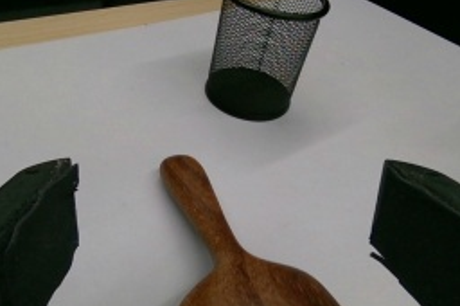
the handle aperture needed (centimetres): 2.2
